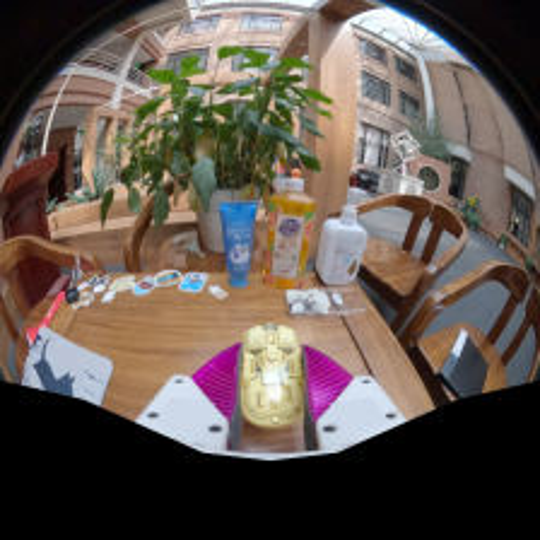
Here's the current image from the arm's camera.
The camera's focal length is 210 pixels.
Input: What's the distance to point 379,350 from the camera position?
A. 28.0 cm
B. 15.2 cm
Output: A.
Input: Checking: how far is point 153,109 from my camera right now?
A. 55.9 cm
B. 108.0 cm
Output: A.
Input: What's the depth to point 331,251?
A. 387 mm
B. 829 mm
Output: A.
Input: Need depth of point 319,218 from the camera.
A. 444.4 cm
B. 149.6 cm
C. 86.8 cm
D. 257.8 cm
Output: B.
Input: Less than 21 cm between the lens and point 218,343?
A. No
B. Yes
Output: A.
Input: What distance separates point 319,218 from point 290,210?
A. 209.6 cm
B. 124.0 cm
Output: B.
